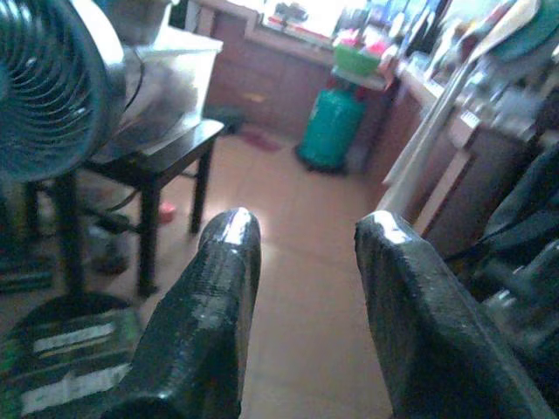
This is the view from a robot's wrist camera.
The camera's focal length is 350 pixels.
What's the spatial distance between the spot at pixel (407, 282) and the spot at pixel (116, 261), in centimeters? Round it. ~106 cm
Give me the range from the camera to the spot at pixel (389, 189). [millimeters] ~1238 mm
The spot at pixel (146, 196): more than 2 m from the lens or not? no
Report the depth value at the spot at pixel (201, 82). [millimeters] ~963 mm
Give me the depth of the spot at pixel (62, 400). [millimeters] ~618 mm
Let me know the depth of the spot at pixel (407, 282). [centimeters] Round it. ~7 cm
